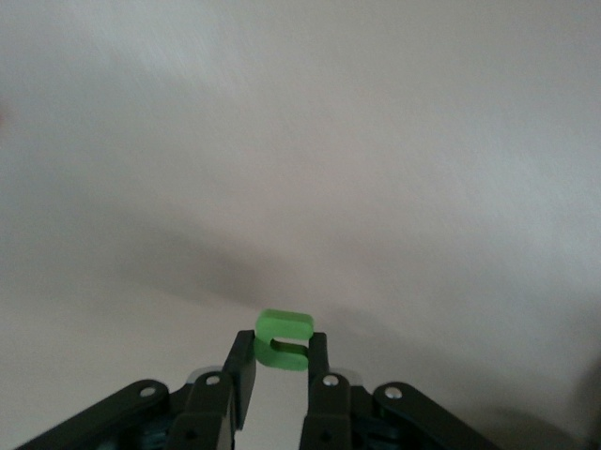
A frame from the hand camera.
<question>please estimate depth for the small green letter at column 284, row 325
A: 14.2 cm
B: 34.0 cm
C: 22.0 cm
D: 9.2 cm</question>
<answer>A</answer>
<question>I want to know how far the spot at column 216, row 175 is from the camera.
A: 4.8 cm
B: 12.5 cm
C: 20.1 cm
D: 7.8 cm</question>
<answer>C</answer>
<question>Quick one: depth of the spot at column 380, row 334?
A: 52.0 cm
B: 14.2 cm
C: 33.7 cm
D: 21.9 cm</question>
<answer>D</answer>
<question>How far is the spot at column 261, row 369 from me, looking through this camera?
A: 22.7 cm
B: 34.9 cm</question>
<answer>A</answer>
